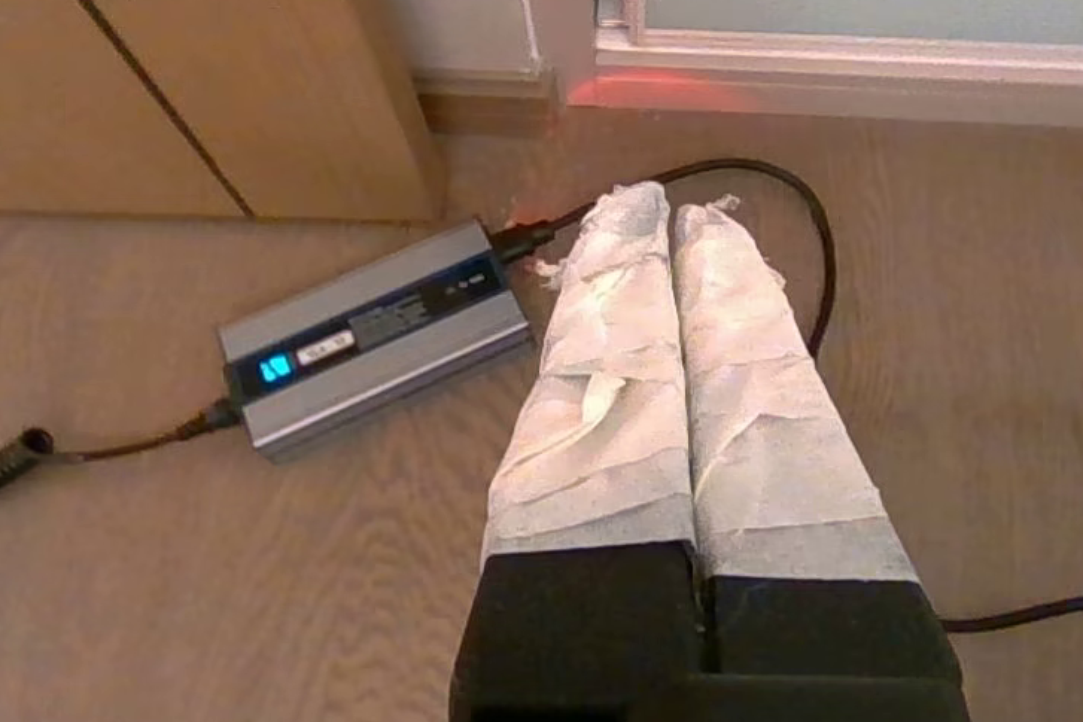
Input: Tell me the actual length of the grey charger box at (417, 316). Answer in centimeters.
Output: Estimated 22.6 cm.
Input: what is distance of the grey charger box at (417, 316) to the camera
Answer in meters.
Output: Roughly 0.750 m from the viewpoint.
